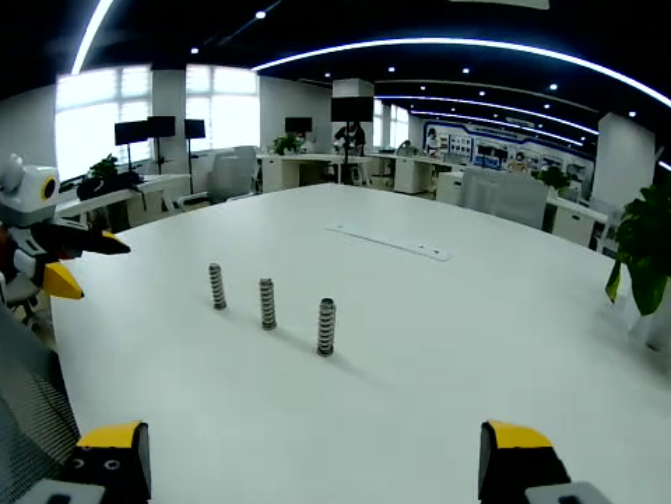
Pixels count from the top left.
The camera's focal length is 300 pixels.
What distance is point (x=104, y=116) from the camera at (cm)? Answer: 305.8 centimeters
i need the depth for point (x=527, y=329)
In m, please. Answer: 0.324 meters
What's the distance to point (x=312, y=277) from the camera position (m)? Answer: 0.437 meters
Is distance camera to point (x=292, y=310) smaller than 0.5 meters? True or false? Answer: True
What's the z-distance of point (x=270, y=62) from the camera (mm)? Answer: 4565 millimeters
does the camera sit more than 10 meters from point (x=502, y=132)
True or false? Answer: False
